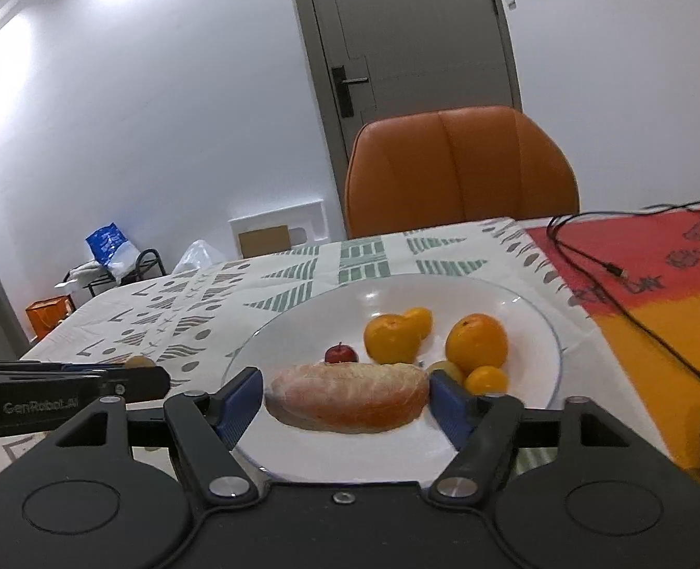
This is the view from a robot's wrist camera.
Looking through the camera, the point at (x=262, y=175) is about 1.68m away.
Looking through the camera, the white plate @ (x=528, y=341) is about 0.22m away.
The photo places the point at (x=332, y=447) at a depth of 0.20m.
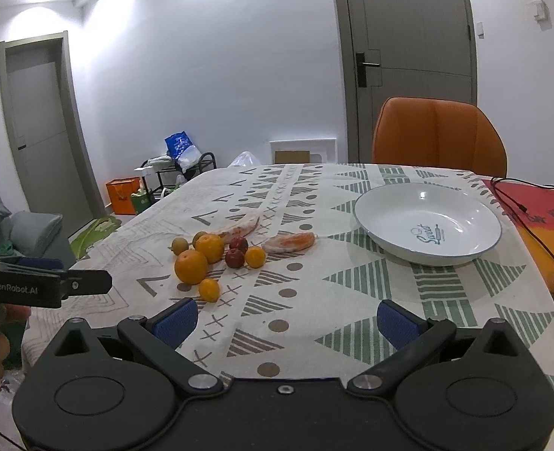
Looking through the camera, the orange chair @ (x=439, y=135) is about 0.77m away.
Looking through the camera, the white bowl @ (x=428, y=223) is about 0.36m away.
The photo places the point at (x=213, y=72) at a depth of 1.75m.
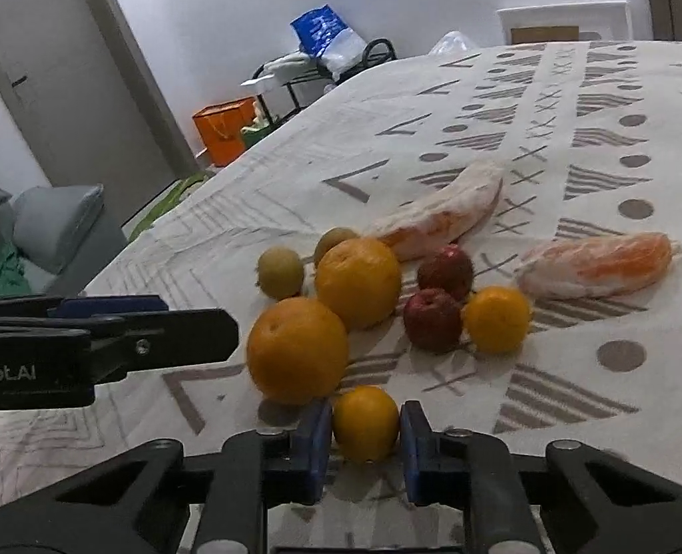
Looking through the camera, the small orange @ (x=365, y=422) is about 0.13m away.
Looking through the camera, the point at (x=68, y=274) is about 1.43m away.
The photo places the point at (x=340, y=307) at a depth of 0.21m.
